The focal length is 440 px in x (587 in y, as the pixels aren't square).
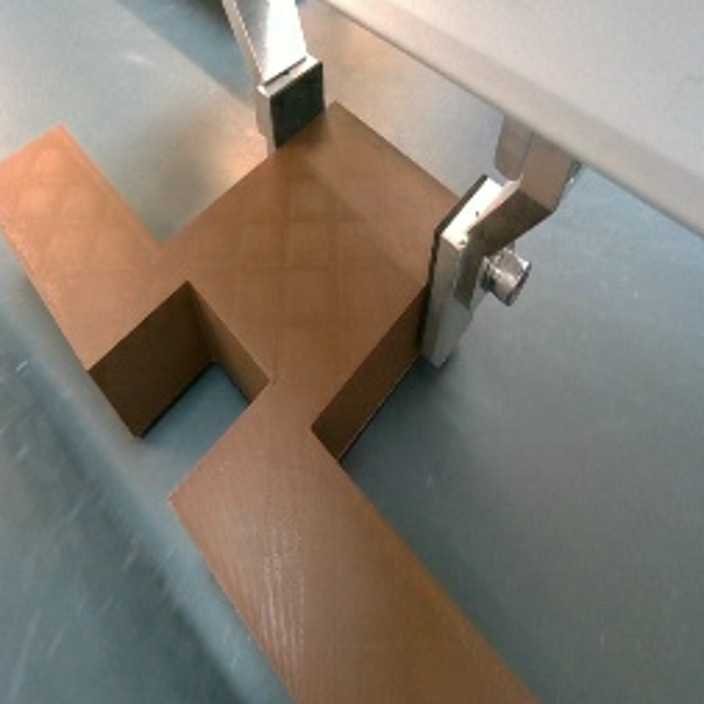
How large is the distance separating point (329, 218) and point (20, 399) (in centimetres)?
9.9

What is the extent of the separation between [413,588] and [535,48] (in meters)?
0.075

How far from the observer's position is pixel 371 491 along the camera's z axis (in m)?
0.128

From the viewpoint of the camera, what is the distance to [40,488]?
0.356 ft

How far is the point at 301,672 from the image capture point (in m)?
0.082

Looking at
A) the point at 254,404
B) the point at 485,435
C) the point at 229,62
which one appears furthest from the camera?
the point at 229,62

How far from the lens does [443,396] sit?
0.141 m

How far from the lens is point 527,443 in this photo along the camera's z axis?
0.443 ft

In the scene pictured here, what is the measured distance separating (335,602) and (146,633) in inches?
1.91

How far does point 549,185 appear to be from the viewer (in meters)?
0.092

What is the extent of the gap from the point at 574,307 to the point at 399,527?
0.088 m

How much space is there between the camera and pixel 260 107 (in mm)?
145

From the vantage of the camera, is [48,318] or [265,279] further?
[48,318]

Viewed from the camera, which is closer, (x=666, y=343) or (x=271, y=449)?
(x=271, y=449)

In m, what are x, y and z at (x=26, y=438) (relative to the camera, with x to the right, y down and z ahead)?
(-0.089, 0.018, 0.115)

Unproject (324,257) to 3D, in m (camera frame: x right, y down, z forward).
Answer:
(-0.008, -0.021, 0.128)

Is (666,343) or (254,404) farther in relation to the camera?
(666,343)

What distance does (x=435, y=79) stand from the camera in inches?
8.13

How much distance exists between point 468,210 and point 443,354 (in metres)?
0.038

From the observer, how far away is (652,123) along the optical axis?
57 mm

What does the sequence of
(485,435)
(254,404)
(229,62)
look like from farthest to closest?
(229,62), (485,435), (254,404)

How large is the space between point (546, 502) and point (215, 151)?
0.527 feet

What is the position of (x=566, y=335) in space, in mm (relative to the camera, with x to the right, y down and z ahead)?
(74, -4, 151)
